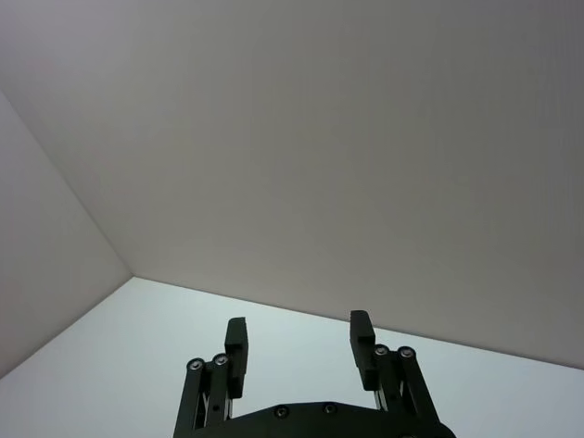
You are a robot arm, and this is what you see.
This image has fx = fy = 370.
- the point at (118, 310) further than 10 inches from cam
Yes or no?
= Yes
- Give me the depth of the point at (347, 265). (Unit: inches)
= 16.8
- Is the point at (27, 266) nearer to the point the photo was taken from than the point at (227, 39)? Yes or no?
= No
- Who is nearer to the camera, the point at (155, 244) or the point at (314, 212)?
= point at (314, 212)
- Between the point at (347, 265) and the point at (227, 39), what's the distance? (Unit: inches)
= 10.6
